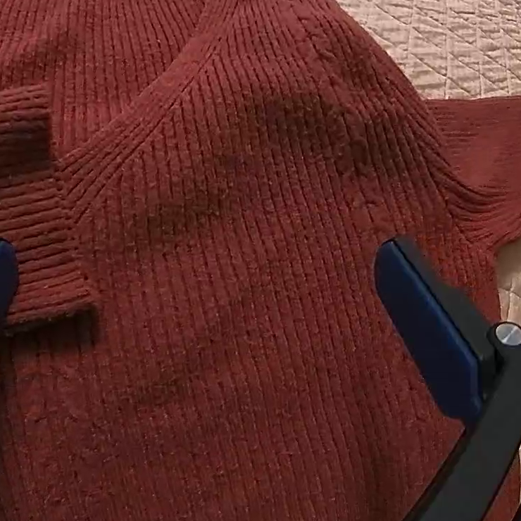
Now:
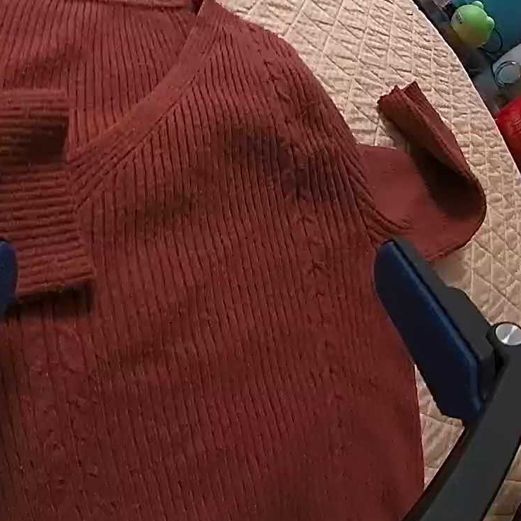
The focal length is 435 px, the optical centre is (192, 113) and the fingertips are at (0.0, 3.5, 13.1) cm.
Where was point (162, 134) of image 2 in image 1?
[176, 120]
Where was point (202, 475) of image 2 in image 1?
out of view
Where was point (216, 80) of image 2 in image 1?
[241, 47]
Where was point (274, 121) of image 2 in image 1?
[317, 85]
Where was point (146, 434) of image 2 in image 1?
[170, 486]
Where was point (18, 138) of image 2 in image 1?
out of view
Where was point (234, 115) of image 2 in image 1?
[265, 84]
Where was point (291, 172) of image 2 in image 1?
[346, 146]
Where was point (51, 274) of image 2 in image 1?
[40, 302]
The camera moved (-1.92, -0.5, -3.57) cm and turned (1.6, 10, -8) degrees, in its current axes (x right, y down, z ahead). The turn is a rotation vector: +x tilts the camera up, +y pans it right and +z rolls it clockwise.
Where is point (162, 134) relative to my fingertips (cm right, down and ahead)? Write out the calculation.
Match in image 1: (176, 120)
Lens distortion: small
With the camera's turn undone = (176, 120) rotated by (-1.6, -10, 8) degrees = (97, 125)
Disparity in x = 97 − 162 = -65 px
Pixels from centre = 97 − 192 = -95 px
Depth = (focal length × move right − pixels from centre × move ahead) / disparity = (435 × (-1.92) − (-95) × (-3.57)) / (-65) = (-835.2 − 339.15) / (-65) = -1174.35 / (-65) = 18.1 cm
Right of the camera = (x − centre x) × depth / focal length = (162 − 192) × 18.1 / 435 = -1.2 cm
Down from the camera = (y − centre y) × depth / focal length = (134 − 113) × 18.1 / 435 = 0.9 cm
From the fingertips = (right, down, depth) − fingertips = (-1.2, 0.9, 18.1) − (0.0, 3.5, 13.1) = (-1.2, -2.6, 5.0) cm
Between the fingers? no
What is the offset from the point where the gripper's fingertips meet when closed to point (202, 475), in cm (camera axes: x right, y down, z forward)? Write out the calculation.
Match in image 1: out of view, so can't triangulate
Depth by eye ≈ 11.1 cm
Right of the camera ≈ 0.4 cm
Down from the camera ≈ 12.5 cm
From the fingertips = (right, down, depth) − fingertips = (0.4, 12.5, 11.1) − (0.0, 3.5, 13.1) = (0.4, 9.0, -2.0) cm
Between the fingers? no
